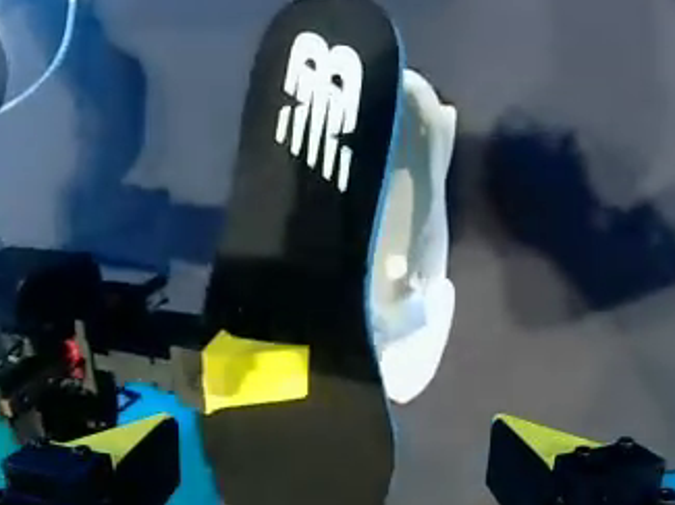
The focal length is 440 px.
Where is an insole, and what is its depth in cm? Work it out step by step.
Pixel: (302, 468)
Endpoints: (213, 274), (367, 278)
Size in pixels = √((367 - 213)² + (278 - 274)²) = 154 px
Real size ≈ 6.0 cm
Distance = focal length · real size / size in pixels = 440 · 6.0 / 154 = 17.1 cm
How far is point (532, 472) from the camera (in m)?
0.077
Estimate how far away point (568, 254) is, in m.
0.380
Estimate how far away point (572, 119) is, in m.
0.358
